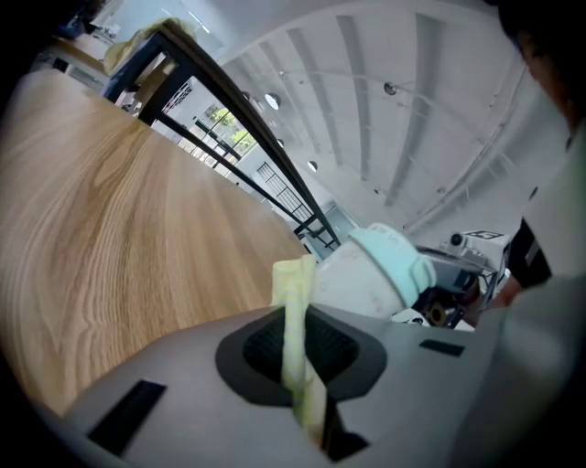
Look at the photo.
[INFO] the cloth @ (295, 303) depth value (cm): 9
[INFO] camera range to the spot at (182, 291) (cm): 12
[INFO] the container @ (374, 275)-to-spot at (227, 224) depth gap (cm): 20
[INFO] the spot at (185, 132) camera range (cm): 36
